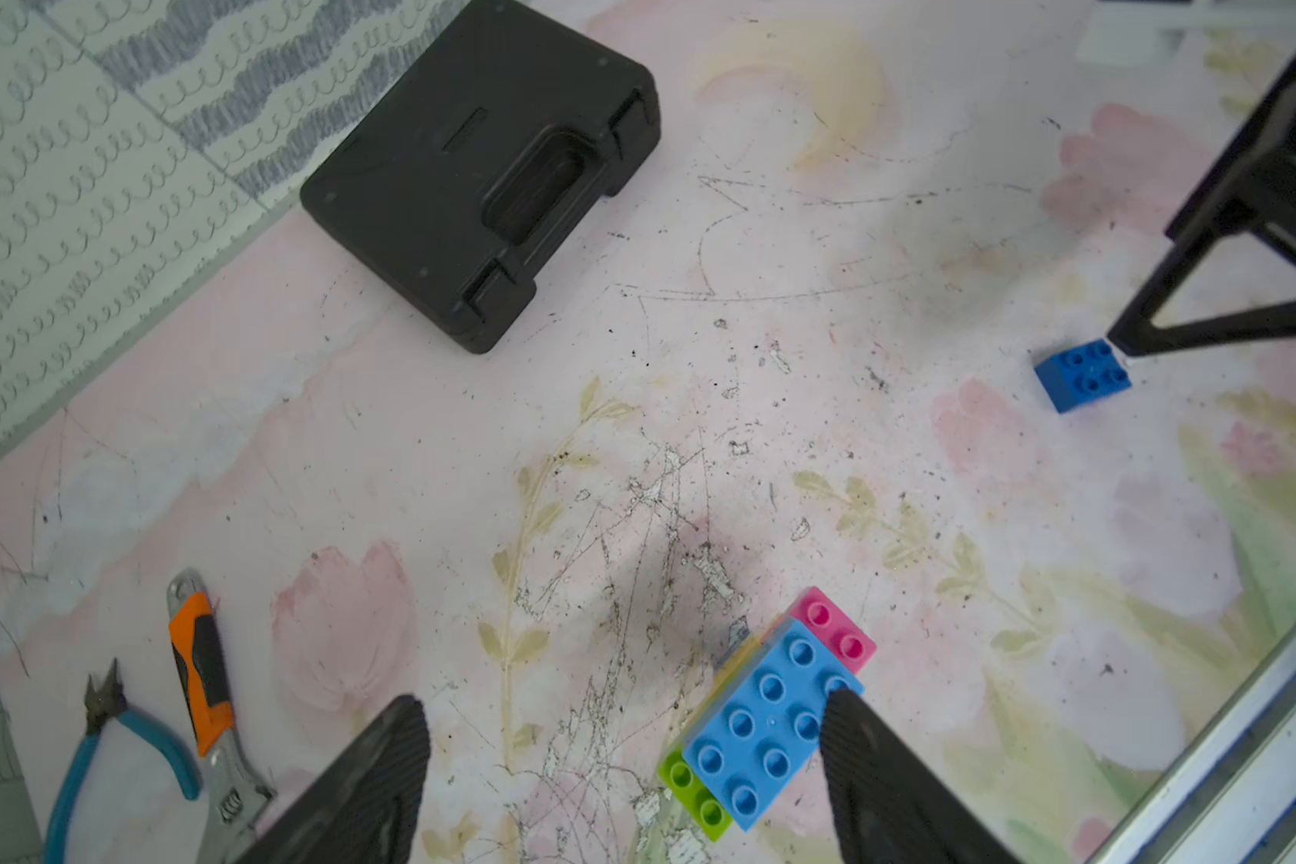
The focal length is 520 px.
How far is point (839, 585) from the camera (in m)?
0.32
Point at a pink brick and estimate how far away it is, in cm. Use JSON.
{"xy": [822, 616], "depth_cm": 21.0}
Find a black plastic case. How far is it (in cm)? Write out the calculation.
Pixel: (513, 128)
Endpoints: (385, 280), (590, 39)
Apparent span = √((590 - 385)² + (280 - 39)²) = 316 px
Physical span ≈ 22.5 cm
Depth = focal length · physical span / apparent span = 520 · 22.5 / 316 = 37.0 cm
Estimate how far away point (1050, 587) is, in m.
0.30
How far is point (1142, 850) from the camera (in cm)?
26.2
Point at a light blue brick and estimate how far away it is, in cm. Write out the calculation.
Pixel: (755, 738)
Endpoints: (711, 790), (830, 652)
Apparent span = √((830 - 711)² + (790 - 652)²) = 182 px
Physical span ≈ 6.2 cm
Depth = focal length · physical span / apparent span = 520 · 6.2 / 182 = 17.7 cm
